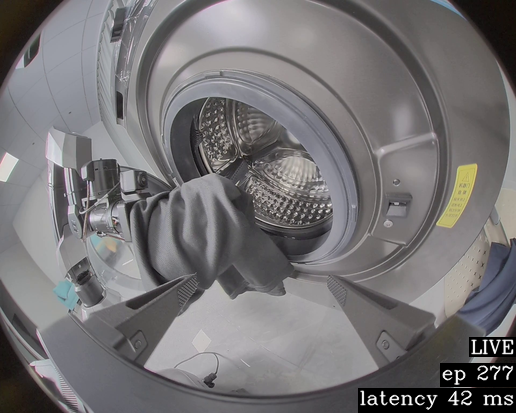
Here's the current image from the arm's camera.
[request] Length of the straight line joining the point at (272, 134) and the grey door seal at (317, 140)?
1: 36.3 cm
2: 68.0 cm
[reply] 1
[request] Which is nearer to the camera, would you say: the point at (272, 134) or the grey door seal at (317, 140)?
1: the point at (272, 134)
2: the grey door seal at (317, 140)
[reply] 2
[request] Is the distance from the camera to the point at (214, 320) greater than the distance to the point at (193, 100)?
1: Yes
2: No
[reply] 1
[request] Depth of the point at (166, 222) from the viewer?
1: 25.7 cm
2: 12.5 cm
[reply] 2
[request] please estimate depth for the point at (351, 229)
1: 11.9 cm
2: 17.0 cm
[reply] 1
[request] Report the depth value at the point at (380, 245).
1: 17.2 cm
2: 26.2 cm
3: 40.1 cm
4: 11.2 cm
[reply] 4
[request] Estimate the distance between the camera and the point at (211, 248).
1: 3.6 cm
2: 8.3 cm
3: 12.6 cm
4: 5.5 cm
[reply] 3
